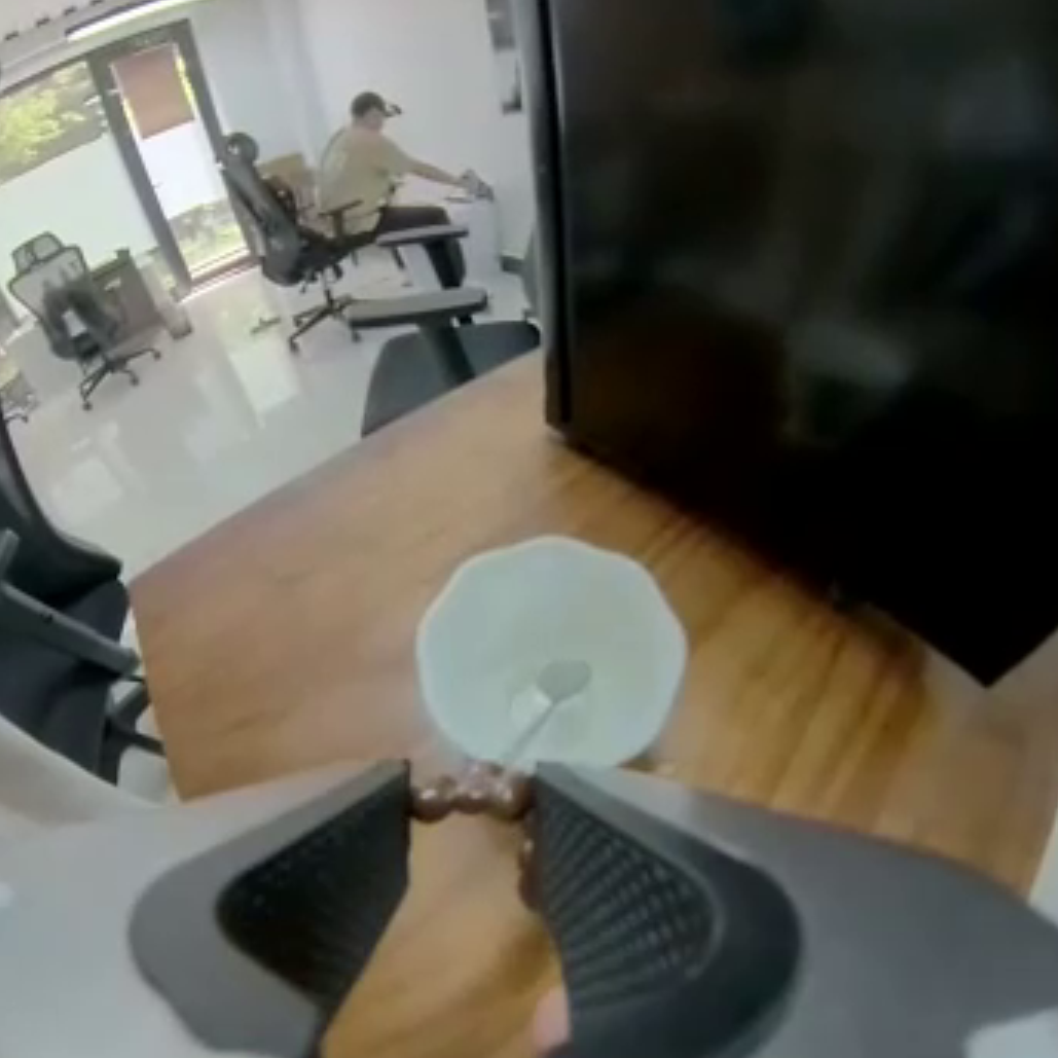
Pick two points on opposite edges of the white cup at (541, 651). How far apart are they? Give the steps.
Real size ≈ 10.6 cm
Edges: (414, 656), (685, 647)
Size in pixels = √((685 − 414)² + (656 − 647)²) = 271 px
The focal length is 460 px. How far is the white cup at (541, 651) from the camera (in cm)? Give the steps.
Distance from the camera = focal length × real size ÷ size in pixels = 460 × 10.6 ÷ 271 = 18.0 cm
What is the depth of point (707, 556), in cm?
29.5
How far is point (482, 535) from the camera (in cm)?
33.7
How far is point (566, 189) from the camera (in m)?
0.236
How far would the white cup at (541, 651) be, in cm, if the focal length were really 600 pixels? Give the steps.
Distance from the camera = focal length × real size ÷ size in pixels = 600 × 10.6 ÷ 271 = 23.5 cm
